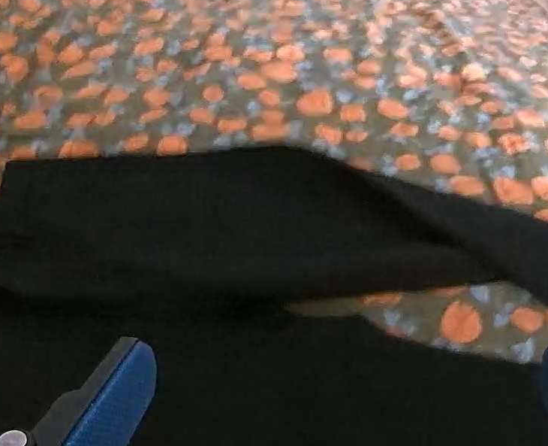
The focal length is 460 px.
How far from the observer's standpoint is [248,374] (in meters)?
0.294

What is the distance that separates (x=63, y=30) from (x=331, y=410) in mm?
729

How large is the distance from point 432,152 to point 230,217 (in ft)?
0.843

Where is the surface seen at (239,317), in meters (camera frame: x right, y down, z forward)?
(-0.026, 0.068, 0.328)

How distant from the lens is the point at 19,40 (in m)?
0.652

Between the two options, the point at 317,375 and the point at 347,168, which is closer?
the point at 317,375

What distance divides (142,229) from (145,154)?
121mm

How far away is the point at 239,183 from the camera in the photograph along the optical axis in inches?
17.71

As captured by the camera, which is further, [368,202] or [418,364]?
[368,202]

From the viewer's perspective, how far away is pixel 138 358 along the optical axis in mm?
108

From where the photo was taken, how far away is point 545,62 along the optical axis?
0.746 metres

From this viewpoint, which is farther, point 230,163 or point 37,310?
point 230,163

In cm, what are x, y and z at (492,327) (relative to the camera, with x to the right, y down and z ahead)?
(17.3, 8.6, 33.4)

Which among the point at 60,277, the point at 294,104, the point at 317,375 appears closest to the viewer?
the point at 317,375

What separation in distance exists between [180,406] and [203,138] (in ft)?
1.044

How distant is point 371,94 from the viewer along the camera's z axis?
0.599 metres

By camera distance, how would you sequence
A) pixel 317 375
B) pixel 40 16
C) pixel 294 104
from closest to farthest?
pixel 317 375, pixel 294 104, pixel 40 16

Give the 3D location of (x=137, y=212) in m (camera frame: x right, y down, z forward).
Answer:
(-0.125, -0.009, 0.408)

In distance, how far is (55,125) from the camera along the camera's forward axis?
1.681 feet

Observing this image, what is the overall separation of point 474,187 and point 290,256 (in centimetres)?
23.7

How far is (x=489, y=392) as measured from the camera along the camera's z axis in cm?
28.3

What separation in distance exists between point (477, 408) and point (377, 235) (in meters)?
0.174

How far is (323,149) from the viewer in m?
0.510
